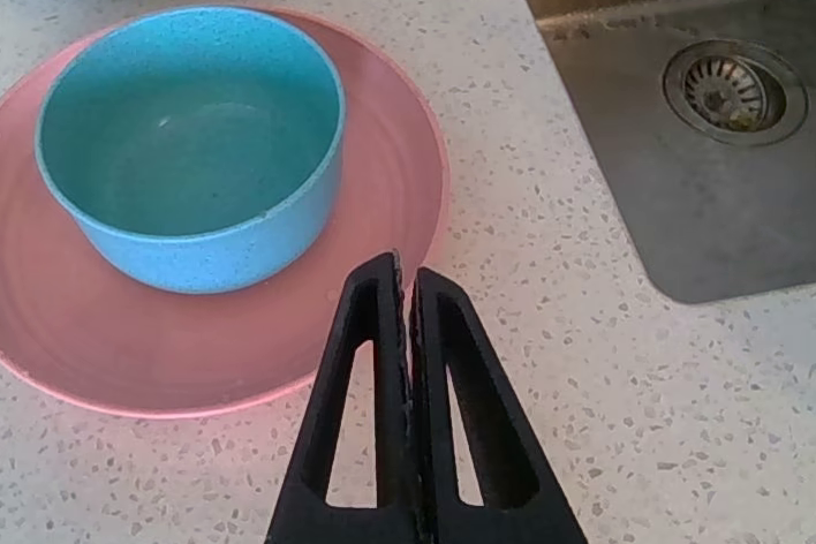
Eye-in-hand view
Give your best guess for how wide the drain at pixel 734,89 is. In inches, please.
4 in.

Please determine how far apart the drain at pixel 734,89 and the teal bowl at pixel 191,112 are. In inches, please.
18 in.

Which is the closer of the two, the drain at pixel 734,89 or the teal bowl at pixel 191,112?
The teal bowl.

